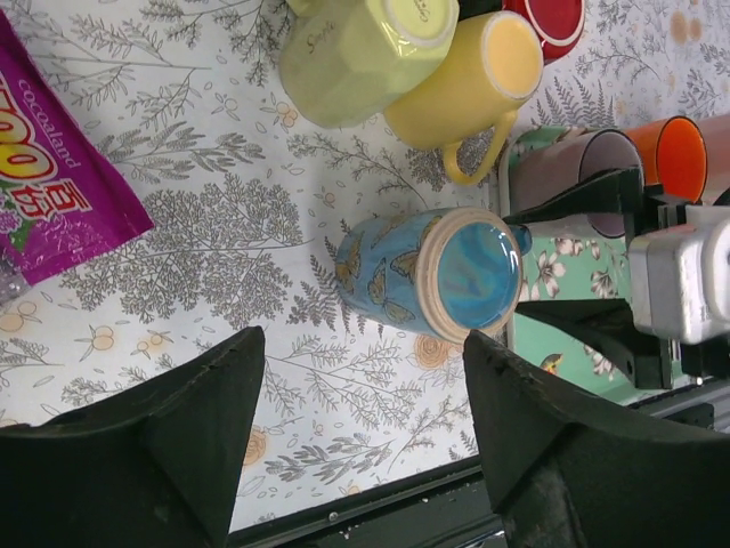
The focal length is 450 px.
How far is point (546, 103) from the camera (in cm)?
44.8
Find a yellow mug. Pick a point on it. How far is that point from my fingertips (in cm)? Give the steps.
Where the fingertips would meet: at (360, 336), depth ≈ 14.9 cm
Yellow mug: at (487, 77), depth ≈ 27.7 cm
Ahead = object depth − fingertip depth = 27.7 − 14.9 = 12.8 cm
Right of the fingertips ≈ 7.8 cm
Down from the fingertips ≈ -14.5 cm
Distance = √(ahead² + right² + down²) = √(12.8² + 7.8² + (-14.5)²) = 20.9 cm
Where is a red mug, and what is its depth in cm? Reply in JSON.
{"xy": [559, 19], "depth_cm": 32.8}
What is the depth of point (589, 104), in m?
0.479
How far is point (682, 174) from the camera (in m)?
0.443
